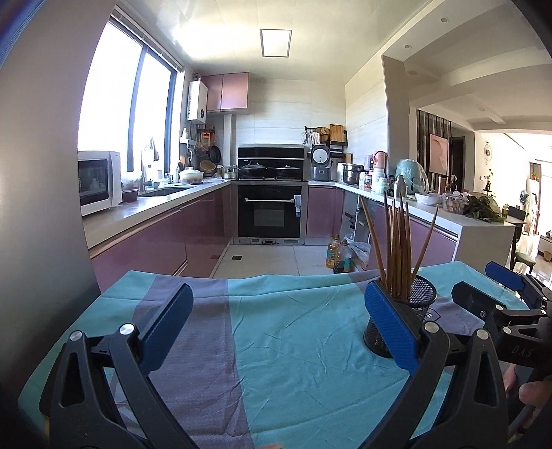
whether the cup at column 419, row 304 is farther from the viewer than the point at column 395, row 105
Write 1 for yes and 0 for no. 0
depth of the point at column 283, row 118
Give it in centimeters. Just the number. 285.8
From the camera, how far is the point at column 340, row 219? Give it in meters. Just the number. 2.475
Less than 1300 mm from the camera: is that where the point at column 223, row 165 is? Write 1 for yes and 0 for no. 0
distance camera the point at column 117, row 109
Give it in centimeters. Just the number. 111.2
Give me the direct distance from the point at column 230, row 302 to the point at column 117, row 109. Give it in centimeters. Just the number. 173.5
